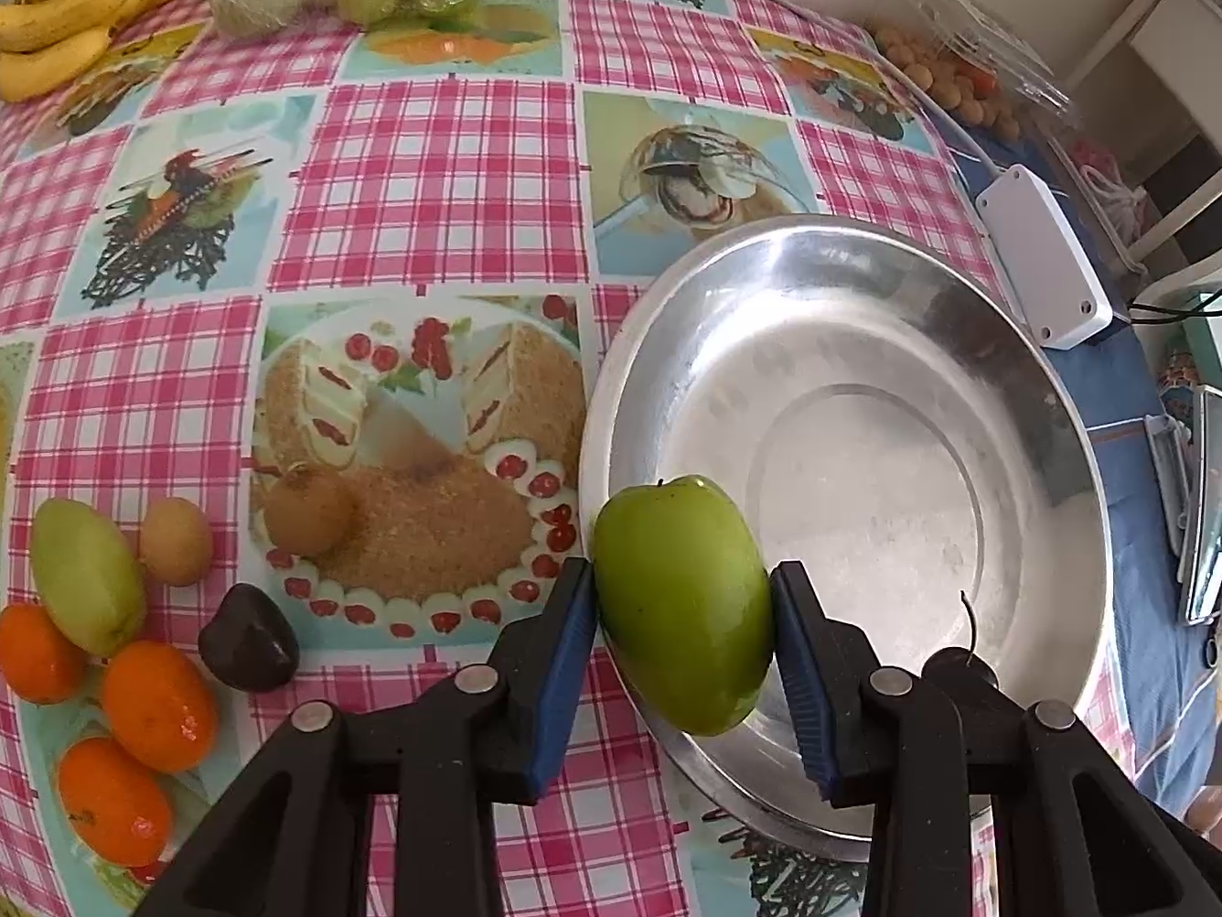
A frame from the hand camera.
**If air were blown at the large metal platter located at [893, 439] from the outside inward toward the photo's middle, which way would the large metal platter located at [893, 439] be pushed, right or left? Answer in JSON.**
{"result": "left"}

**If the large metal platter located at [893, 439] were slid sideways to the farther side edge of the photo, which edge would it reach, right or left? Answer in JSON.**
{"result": "left"}

